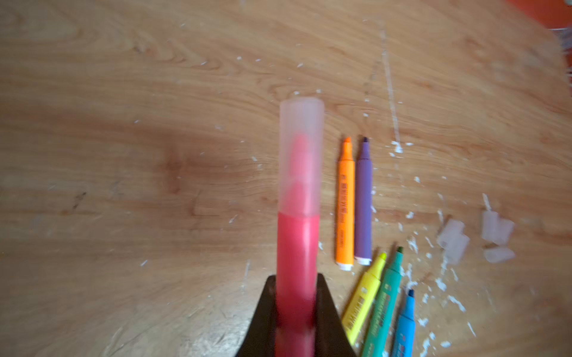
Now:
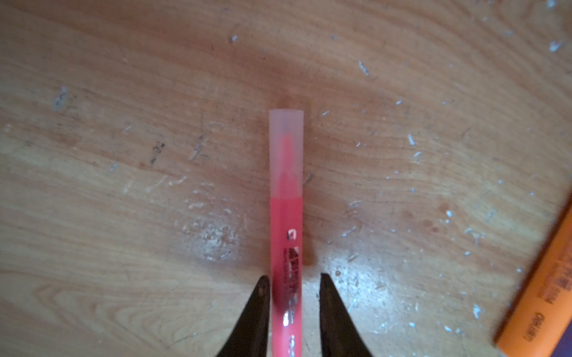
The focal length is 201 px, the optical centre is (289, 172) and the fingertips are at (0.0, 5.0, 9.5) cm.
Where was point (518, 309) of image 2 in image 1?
[337, 235]
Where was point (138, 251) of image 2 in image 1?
[61, 284]
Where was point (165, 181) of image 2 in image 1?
[86, 219]
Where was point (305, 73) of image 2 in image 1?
[185, 134]
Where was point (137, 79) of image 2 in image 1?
[61, 154]
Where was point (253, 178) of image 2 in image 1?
[161, 200]
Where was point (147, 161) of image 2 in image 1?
[69, 208]
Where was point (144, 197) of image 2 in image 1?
[67, 236]
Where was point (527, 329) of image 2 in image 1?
[340, 241]
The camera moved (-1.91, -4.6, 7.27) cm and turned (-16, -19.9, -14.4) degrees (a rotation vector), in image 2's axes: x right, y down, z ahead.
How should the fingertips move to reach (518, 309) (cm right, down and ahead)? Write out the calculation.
In image 1: (337, 235)
Lens distortion: small
Corrected for the turn = (337, 235) rotated by (16, 19.9, 14.4) degrees = (402, 201)
Parallax in x = 402 - 518 = -116 px
Pixels from centre = 402 - 289 = 113 px
Depth = (focal length * move right - pixels from centre * move ahead) / parallax = (201 * (-1.91) - 113 * 7.27) / (-116) = (-383.91 - 821.51) / (-116) = -1205.42 / (-116) = 10.4 cm
Right of the camera: about 11.9 cm
Down from the camera: about 6.7 cm
From the fingertips = (right, down, depth) - fingertips = (11.9, 6.7, 10.4) - (0.0, 5.0, 9.5) = (11.9, 1.7, 0.9) cm
Would the fingertips close on that exact spot? no
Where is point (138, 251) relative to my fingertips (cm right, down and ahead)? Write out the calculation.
In image 1: (61, 284)
Lens distortion: small
Corrected for the turn = (61, 284) rotated by (16, 19.9, 14.4) degrees = (179, 167)
Parallax in y = 167 - 251 = -84 px
Pixels from centre = 167 - 172 = -5 px
Depth = (focal length * move down - pixels from centre * move ahead) / parallax = (201 * (-4.6) - (-5) * 7.27) / (-84) = (-924.6 - (-36.35)) / (-84) = -888.25 / (-84) = 10.6 cm
Right of the camera: about -8.0 cm
Down from the camera: about 3.9 cm
From the fingertips = (right, down, depth) - fingertips = (-8.0, 3.9, 10.6) - (0.0, 5.0, 9.5) = (-8.0, -1.1, 1.1) cm
Would the fingertips close on that exact spot? no
